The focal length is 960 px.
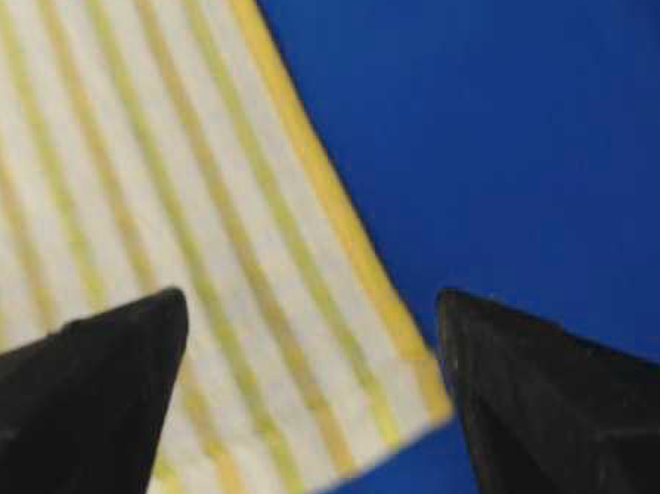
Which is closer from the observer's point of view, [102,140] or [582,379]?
[582,379]

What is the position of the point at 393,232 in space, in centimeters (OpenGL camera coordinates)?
(1.7, 0.4, -25.2)

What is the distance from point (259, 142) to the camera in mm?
266

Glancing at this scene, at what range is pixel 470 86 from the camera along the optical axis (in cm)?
26.9

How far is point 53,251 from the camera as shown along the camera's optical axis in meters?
0.255

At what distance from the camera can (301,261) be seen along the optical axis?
0.823ft

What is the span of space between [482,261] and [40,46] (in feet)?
0.470

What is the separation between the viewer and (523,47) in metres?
0.273

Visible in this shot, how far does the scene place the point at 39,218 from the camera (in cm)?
25.9

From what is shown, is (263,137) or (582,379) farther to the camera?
(263,137)

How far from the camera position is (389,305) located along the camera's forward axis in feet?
0.802

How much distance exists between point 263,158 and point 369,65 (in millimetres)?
41

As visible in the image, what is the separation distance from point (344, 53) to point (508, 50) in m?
0.046

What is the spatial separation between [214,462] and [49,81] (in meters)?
0.122

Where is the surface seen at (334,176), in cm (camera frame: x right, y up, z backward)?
(0.1, 1.9, -26.1)

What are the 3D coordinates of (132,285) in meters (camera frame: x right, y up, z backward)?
(-0.052, -0.010, -0.250)

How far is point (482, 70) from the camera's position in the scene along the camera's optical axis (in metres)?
0.271

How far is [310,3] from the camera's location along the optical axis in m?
0.284

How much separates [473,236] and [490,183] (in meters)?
0.016

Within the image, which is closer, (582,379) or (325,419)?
(582,379)

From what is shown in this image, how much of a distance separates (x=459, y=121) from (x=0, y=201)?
0.127 meters
